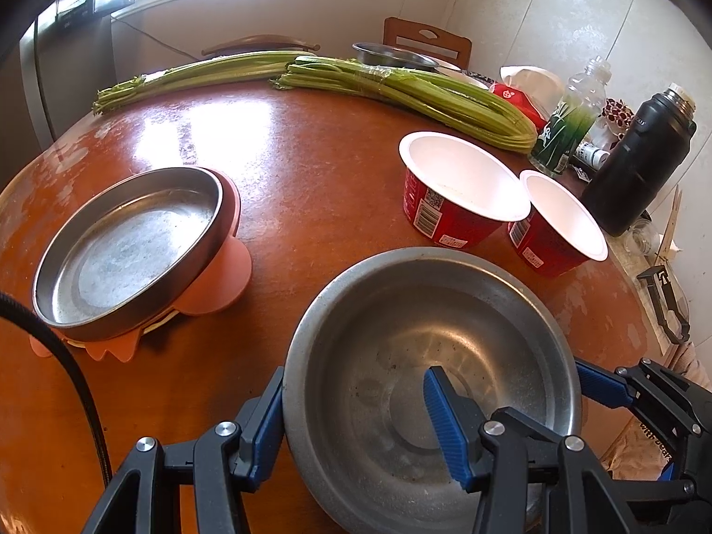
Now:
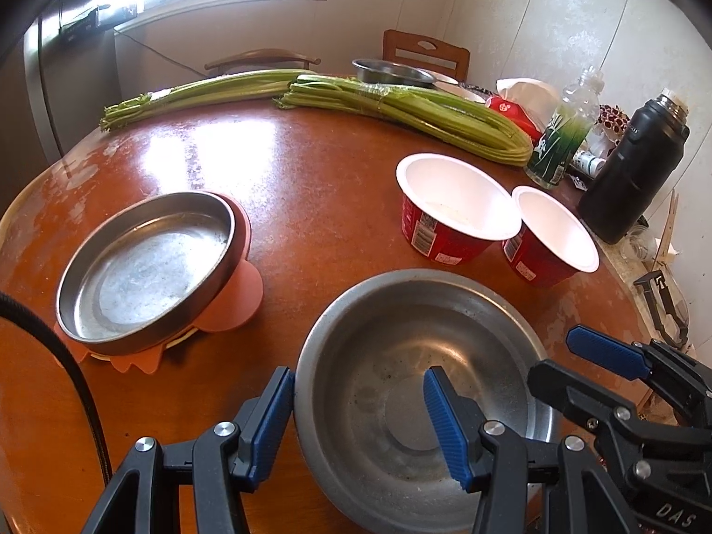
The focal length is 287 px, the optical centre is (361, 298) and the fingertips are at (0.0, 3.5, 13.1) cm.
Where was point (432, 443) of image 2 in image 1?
[435, 442]
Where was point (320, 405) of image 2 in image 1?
[315, 398]
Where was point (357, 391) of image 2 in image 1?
[358, 383]
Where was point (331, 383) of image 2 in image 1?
[328, 374]
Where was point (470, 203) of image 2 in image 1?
[477, 184]
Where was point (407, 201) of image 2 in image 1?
[410, 177]
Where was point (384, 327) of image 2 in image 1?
[387, 311]
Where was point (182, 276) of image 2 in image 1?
[165, 254]
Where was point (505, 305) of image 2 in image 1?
[521, 288]
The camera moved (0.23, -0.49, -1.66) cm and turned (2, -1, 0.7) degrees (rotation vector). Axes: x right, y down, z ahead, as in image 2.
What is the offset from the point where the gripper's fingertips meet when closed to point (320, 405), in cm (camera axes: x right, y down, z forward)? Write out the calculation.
Same point in image 1: (315, 398)
Lens distortion: small
With the camera's turn undone = (315, 398) rotated by (-2, 1, -0.7) degrees = (321, 410)
Parallax in y = 410 − 405 = 5 px, too small to triangulate
Estimated depth ≈ 12.5 cm
Right of the camera ≈ -1.9 cm
Down from the camera ≈ 4.9 cm
Offset = (right, down, depth) − fingertips = (-1.9, 4.9, 12.5) − (0.0, 3.5, 13.1) = (-1.9, 1.4, -0.6) cm
Between the fingers? maybe
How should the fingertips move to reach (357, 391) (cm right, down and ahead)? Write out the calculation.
Same point in image 1: (358, 383)
Lens distortion: small
With the camera's turn undone = (358, 383) rotated by (-2, 1, -0.7) degrees = (364, 394)
Parallax in x = 364 − 357 = 7 px, too small to triangulate
Estimated depth ≈ 15.4 cm
Right of the camera ≈ -0.3 cm
Down from the camera ≈ 5.2 cm
Offset = (right, down, depth) − fingertips = (-0.3, 5.2, 15.4) − (0.0, 3.5, 13.1) = (-0.3, 1.7, 2.3) cm
Between the fingers? no
